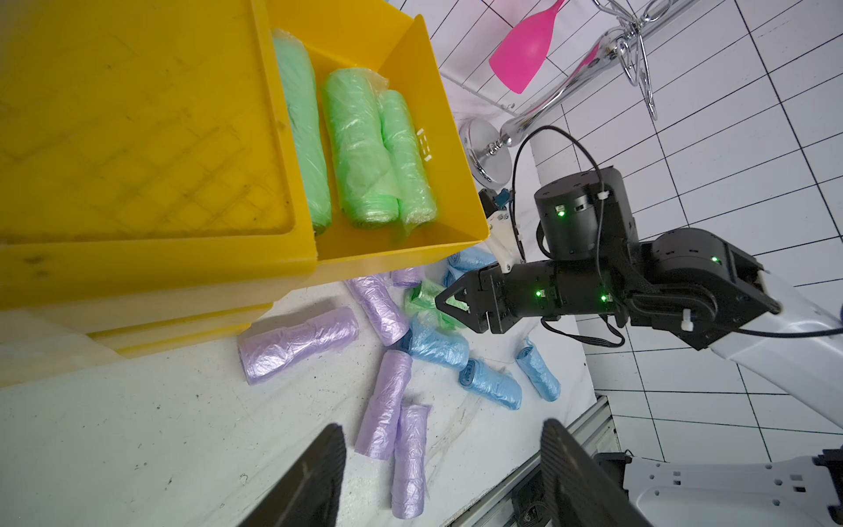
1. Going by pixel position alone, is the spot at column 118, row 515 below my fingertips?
Yes.
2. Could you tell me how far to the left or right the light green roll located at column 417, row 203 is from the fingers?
Left 1.4 cm.
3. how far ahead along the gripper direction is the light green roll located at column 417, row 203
16.0 cm.
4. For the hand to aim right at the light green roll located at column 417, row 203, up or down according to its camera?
Up.
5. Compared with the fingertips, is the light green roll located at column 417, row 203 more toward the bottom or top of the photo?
Top.
